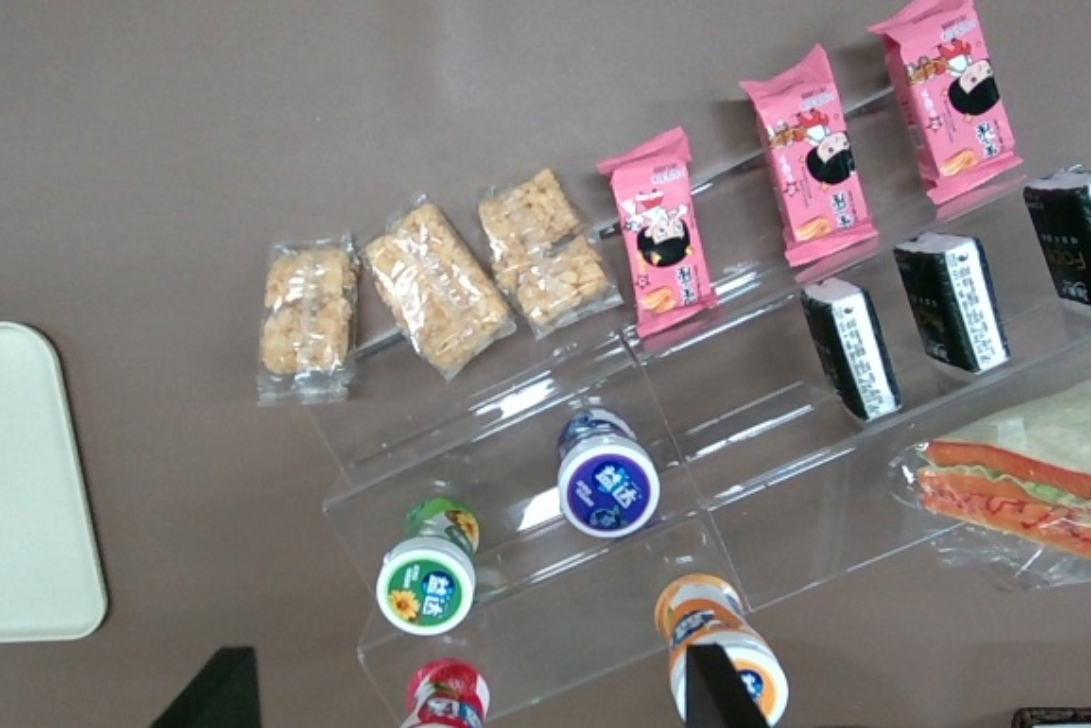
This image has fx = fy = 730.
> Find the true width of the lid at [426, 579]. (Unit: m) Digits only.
0.055
